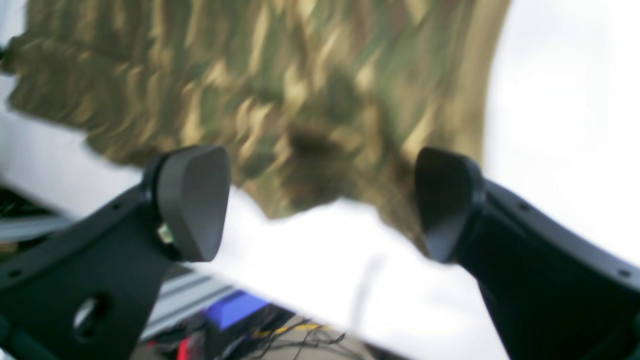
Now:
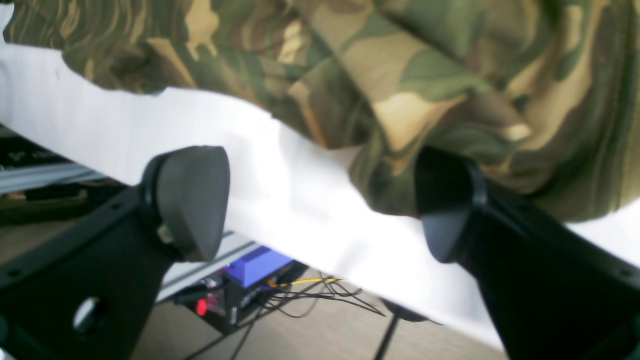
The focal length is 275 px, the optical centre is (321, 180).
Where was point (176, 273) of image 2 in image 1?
[159, 311]
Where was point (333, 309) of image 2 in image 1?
[317, 357]
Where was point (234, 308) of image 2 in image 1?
[215, 358]
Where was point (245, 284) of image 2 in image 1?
[221, 326]
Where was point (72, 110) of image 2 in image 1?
[81, 174]
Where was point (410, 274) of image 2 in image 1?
[331, 300]
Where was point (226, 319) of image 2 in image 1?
out of view
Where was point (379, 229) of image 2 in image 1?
[310, 268]
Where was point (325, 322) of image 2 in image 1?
out of view
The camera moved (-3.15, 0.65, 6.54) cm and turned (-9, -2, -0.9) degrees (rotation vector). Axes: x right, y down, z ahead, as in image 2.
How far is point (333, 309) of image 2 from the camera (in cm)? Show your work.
Match in image 1: (317, 357)
Lens distortion: small
Corrected for the turn = (317, 357) rotated by (9, 2, 0.9) degrees = (324, 301)
Disparity in x = 324 - 333 = -9 px, too small to triangulate
Depth by eye ≈ 107.3 cm
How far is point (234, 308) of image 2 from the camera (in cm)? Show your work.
Match in image 1: (215, 358)
Lens distortion: small
Corrected for the turn = (215, 358) rotated by (9, 2, 0.9) degrees = (232, 299)
Disparity in y = 299 - 308 = -9 px, too small to triangulate
Depth by eye ≈ 67.1 cm
